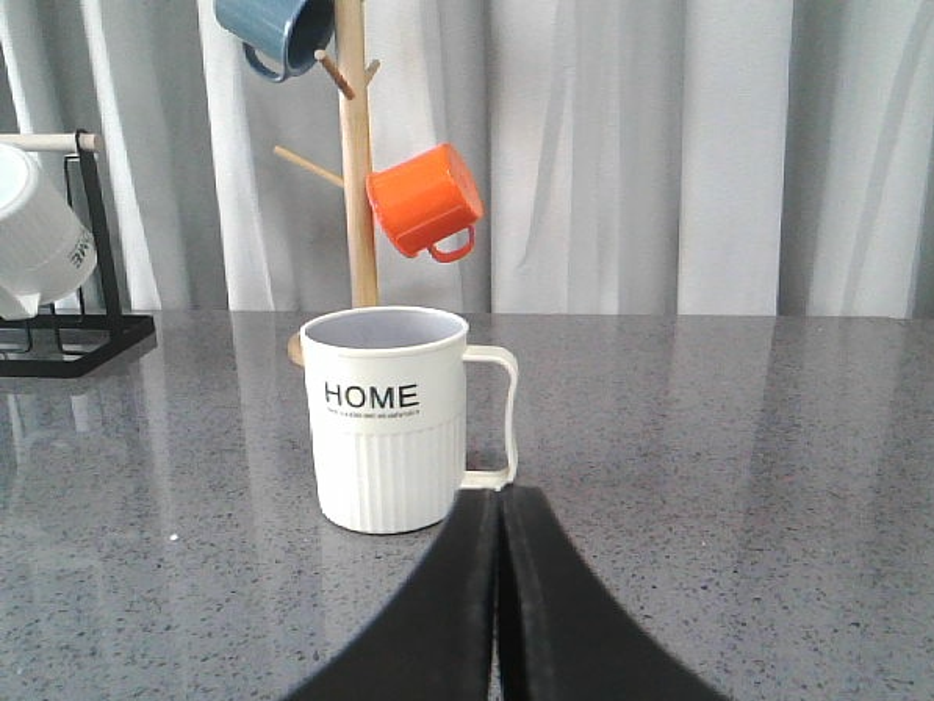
> How far are the fingers' ends from the cup seen at (x=384, y=366)?
(A) 23.8 cm (B) 45.5 cm (C) 12.4 cm (D) 87.0 cm
A
